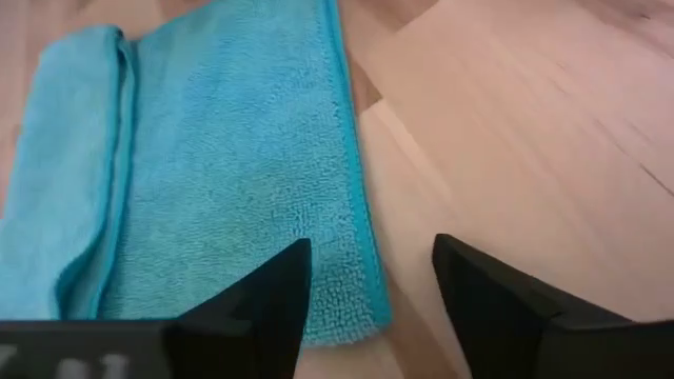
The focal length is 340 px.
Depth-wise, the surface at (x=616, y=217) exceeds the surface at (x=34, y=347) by 0.062 m.
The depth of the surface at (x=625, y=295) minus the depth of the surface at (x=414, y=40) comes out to -0.044 m.
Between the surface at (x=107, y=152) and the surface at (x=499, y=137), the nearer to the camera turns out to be the surface at (x=499, y=137).
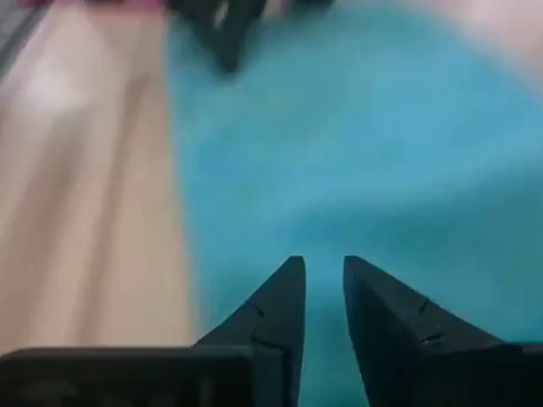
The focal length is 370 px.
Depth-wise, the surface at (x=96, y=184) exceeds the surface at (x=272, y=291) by 0.112 m.
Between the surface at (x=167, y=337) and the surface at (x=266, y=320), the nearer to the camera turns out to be the surface at (x=266, y=320).
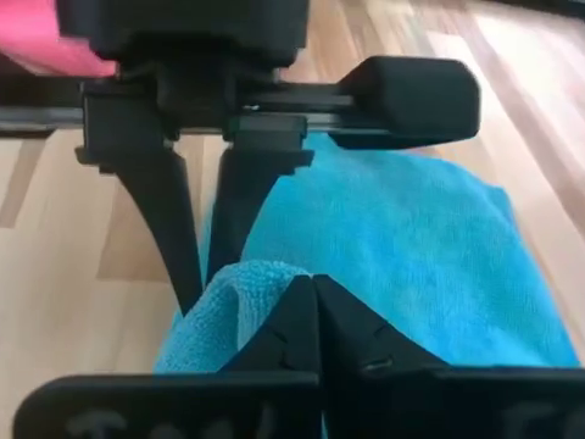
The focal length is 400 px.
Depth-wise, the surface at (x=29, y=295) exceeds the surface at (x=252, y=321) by 0.060 m.
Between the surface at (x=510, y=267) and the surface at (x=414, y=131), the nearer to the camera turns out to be the surface at (x=414, y=131).
